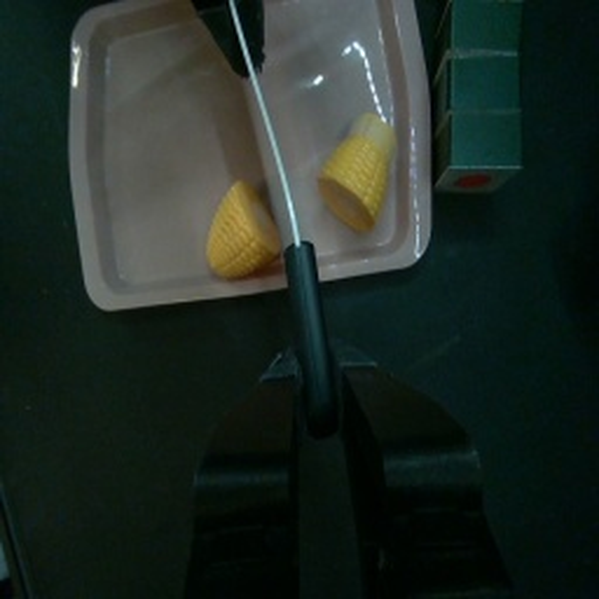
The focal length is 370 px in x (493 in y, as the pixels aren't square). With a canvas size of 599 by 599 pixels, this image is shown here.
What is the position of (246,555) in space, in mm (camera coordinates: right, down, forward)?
(-10, 36, 67)

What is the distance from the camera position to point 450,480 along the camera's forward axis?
0.07m

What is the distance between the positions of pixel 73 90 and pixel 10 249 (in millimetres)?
91

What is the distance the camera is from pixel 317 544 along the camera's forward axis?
0.712ft

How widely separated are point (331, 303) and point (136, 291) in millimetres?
121

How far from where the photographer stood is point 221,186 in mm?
231

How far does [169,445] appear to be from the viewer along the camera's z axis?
8.98 inches

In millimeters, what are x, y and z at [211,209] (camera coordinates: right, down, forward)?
(-56, -42, 231)

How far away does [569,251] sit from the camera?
213 millimetres

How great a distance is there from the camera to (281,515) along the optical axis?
71 mm

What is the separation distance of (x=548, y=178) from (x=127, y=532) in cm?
30.3

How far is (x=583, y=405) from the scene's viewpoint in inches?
8.16

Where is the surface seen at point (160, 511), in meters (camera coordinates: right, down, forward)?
(-0.088, 0.099, 0.226)

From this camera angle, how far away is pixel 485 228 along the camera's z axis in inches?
8.58

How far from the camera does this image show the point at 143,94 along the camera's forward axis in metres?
0.24

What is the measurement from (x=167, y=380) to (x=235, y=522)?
175 mm

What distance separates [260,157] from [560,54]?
7.38 inches

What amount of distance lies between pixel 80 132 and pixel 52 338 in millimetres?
102
